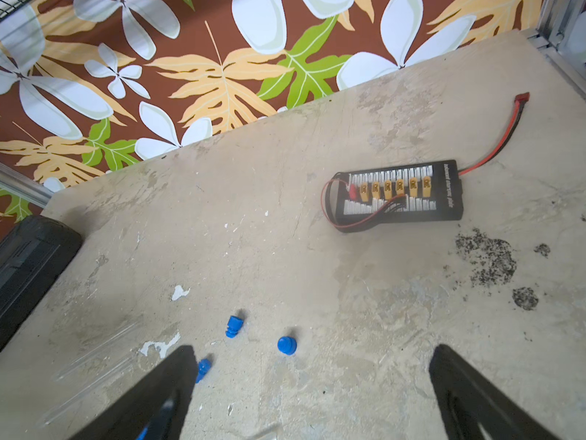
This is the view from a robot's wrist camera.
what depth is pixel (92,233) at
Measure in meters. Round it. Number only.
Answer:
0.55
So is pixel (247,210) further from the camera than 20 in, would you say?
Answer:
nope
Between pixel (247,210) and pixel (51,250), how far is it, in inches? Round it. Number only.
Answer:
16
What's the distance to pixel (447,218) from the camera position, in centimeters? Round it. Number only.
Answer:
25
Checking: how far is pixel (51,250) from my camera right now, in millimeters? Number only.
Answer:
494
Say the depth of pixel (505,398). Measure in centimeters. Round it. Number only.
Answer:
6
